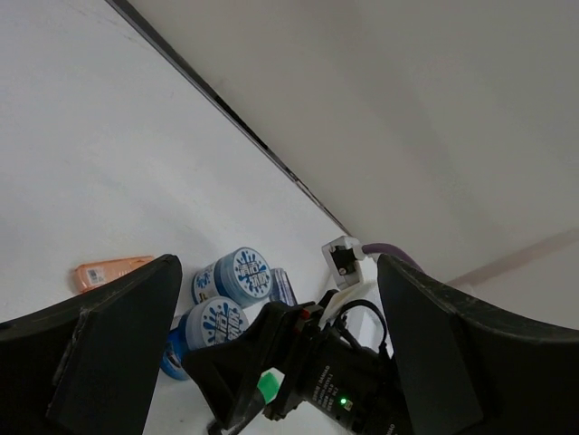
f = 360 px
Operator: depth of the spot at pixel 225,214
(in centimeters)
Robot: The spot at pixel 225,214 sits about 51.8 centimeters away.
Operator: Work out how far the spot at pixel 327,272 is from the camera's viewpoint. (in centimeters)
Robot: Depth: 68.0 centimeters.
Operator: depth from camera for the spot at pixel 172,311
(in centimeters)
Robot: The spot at pixel 172,311 sits about 14.0 centimeters away.
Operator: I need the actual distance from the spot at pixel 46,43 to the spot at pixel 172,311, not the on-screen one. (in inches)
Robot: Straight line: 16.9 inches.
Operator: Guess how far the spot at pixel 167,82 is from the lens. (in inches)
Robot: 21.8 inches or so.
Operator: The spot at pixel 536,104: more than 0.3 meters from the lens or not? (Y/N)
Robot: Y
